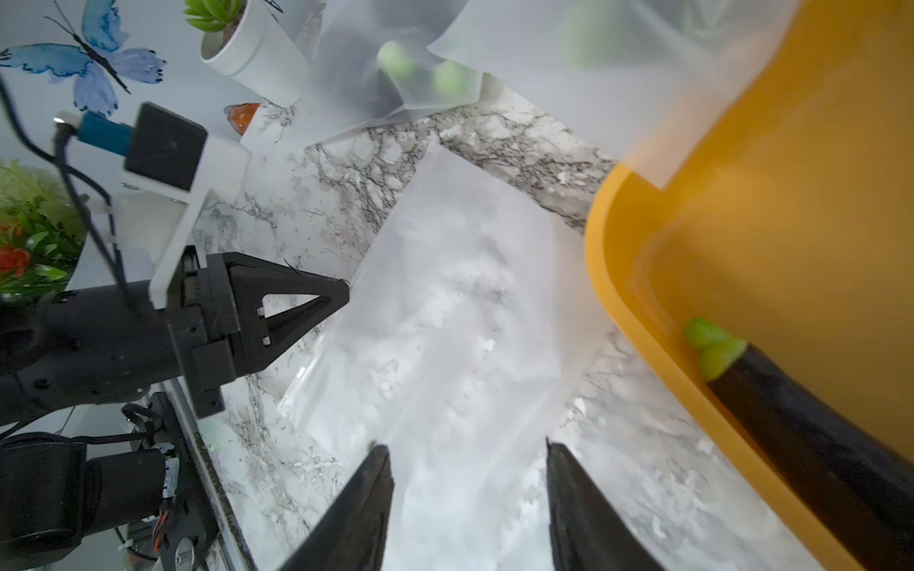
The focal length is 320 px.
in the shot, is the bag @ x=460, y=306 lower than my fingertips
no
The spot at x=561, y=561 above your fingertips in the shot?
no
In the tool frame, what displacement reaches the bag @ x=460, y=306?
0.1 in left / 1.4 in down / 5.9 in forward
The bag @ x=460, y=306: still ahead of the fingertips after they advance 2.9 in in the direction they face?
yes
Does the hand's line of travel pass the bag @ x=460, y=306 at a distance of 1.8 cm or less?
no
